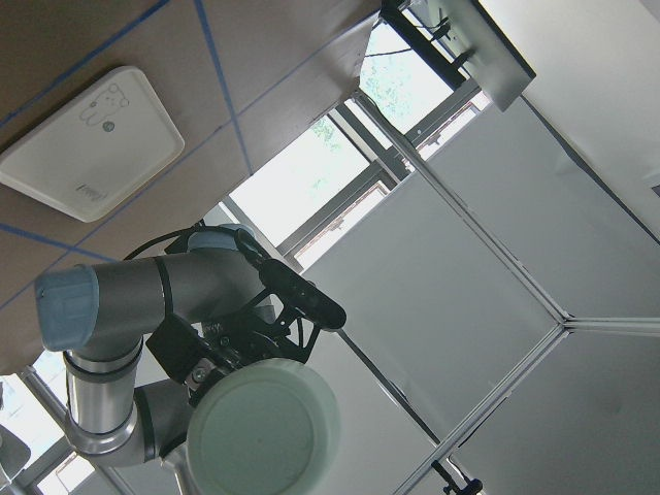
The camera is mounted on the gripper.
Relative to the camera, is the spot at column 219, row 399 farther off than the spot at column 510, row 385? No.
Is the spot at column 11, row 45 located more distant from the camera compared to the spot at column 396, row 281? No.
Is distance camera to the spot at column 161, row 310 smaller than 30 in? Yes.
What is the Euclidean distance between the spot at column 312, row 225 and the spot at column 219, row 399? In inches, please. 98.3
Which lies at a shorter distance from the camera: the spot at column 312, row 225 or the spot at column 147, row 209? spot at column 147, row 209
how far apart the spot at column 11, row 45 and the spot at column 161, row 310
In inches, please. 11.8
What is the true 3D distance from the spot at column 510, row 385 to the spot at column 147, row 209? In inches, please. 39.4
